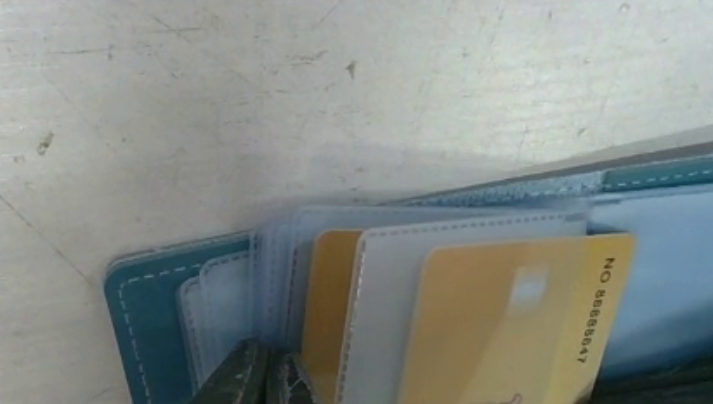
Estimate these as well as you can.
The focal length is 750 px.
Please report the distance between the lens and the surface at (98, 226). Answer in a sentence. The depth is 13.3 centimeters.
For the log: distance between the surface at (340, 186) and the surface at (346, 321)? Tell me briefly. Close to 2.6 centimeters.
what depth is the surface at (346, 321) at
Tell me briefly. 14.3 centimeters, roughly.
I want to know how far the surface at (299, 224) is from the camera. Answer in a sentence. That's 14.2 centimeters.
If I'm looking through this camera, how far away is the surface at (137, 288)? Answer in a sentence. Its depth is about 13.9 centimeters.
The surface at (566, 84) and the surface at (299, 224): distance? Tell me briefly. Approximately 5.9 centimeters.
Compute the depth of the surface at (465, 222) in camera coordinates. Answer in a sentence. The depth is 14.3 centimeters.
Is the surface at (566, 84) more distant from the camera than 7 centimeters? yep
